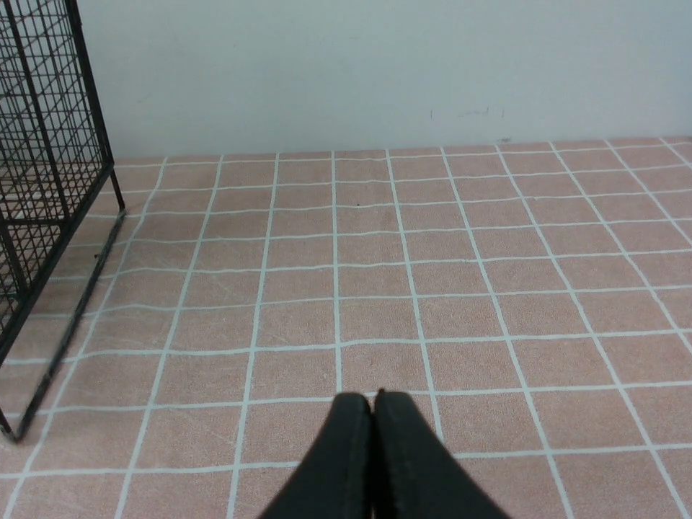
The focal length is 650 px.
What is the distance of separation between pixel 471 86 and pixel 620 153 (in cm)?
17.0

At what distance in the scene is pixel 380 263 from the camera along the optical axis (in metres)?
0.527

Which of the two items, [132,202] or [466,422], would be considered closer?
[466,422]

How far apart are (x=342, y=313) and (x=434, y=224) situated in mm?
146

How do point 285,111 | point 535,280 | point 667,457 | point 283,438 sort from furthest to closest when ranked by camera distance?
point 285,111 → point 535,280 → point 283,438 → point 667,457

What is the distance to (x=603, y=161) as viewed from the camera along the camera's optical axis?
670 mm

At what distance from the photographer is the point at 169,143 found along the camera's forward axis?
2.297 feet

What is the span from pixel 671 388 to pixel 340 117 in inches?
16.45

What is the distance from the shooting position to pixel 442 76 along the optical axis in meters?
0.670

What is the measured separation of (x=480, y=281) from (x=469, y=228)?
7.5cm

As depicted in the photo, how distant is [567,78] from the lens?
678 millimetres

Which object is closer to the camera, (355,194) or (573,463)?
(573,463)

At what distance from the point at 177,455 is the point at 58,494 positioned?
63mm

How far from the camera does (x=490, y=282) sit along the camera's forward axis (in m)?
0.504

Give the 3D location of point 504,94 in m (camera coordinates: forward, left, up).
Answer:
(0.684, -0.165, 0.172)

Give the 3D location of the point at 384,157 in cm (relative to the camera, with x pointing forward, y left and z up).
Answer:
(68.0, -4.0, 10.6)

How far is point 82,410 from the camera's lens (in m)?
0.394

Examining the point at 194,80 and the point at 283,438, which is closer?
the point at 283,438

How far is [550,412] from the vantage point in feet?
1.295

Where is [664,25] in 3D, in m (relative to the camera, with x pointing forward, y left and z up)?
(0.649, -0.312, 0.229)

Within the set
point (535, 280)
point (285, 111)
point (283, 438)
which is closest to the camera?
point (283, 438)

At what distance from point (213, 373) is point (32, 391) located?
11.1 cm

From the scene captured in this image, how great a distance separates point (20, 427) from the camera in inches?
14.90
